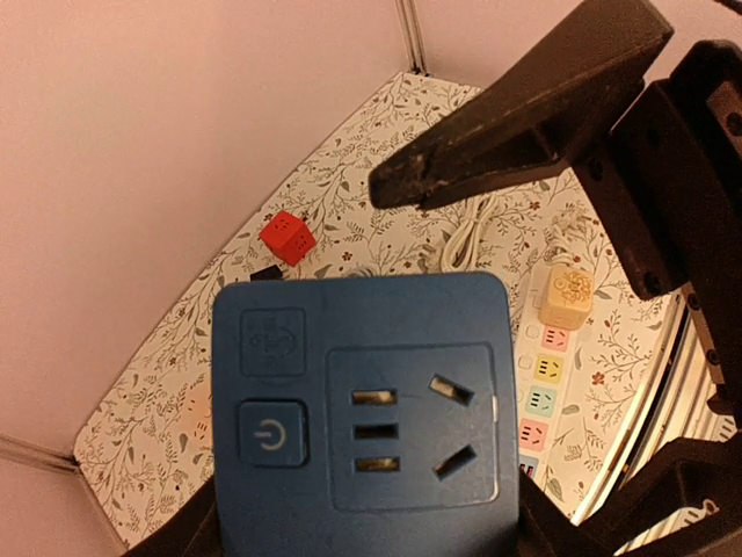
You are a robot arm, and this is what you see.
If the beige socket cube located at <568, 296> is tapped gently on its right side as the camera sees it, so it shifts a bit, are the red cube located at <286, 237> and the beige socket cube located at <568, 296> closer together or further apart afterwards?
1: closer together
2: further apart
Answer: 1
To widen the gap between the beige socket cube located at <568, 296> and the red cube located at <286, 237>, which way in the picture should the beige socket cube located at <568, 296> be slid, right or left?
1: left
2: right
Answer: 2
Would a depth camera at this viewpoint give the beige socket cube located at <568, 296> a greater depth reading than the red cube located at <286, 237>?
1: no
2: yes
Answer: 1
